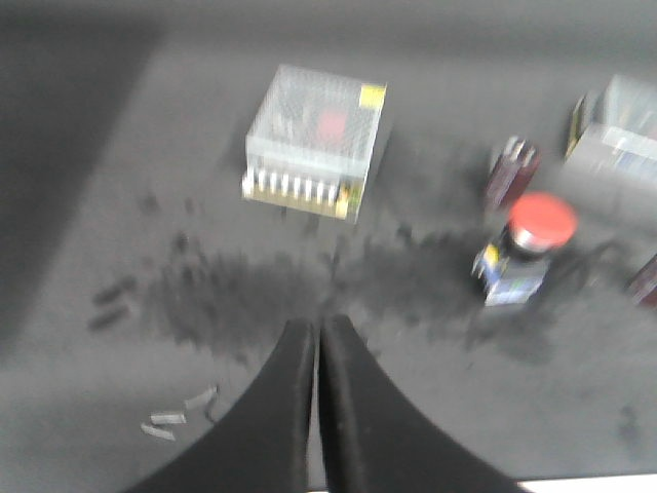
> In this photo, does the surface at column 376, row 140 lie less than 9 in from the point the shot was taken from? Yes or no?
No.
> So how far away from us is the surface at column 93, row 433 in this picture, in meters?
It's roughly 0.28 m from the lens.
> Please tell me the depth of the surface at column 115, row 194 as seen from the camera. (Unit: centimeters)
Roughly 40 cm from the viewpoint.
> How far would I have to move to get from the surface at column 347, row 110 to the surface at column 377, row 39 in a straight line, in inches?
Just about 8 in.
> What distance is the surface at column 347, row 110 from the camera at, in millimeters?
I'd say 435 mm.
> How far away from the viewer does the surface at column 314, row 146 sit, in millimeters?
400 mm, roughly.
